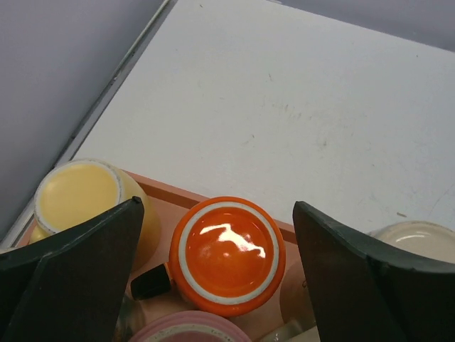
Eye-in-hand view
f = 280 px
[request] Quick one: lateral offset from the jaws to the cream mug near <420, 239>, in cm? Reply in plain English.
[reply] The left/right displacement of the cream mug near <420, 239> relative to the tool tip is 11.1cm to the right.
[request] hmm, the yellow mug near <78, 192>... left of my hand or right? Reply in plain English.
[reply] The yellow mug near <78, 192> is positioned to the gripper's left.
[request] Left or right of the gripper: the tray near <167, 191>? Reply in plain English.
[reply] The tray near <167, 191> is positioned to the gripper's left.
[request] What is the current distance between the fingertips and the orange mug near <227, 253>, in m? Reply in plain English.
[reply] The distance from the fingertips to the orange mug near <227, 253> is 0.057m.
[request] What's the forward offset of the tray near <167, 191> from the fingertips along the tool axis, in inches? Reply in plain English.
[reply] Ignoring sideways offset, the tray near <167, 191> is ahead of the fingertips along the gripper's pointing direction by 3.3in.
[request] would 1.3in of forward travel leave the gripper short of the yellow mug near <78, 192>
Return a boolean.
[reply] false
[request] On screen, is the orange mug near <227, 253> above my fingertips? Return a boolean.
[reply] False.
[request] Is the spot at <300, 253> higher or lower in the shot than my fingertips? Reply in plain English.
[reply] In the shot, the spot at <300, 253> appears lower than the fingertips.
